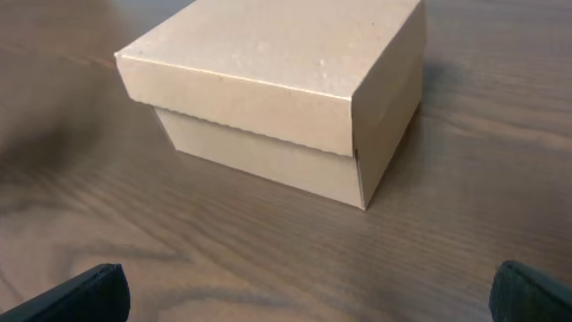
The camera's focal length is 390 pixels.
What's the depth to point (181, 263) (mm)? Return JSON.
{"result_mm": 278}
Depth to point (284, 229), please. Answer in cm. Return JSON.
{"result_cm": 27.8}
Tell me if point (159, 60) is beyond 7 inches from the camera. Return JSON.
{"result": true}
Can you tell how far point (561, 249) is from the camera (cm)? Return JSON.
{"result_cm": 22.1}
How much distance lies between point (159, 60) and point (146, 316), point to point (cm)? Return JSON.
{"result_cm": 17.1}
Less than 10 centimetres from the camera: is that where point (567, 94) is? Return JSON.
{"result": false}
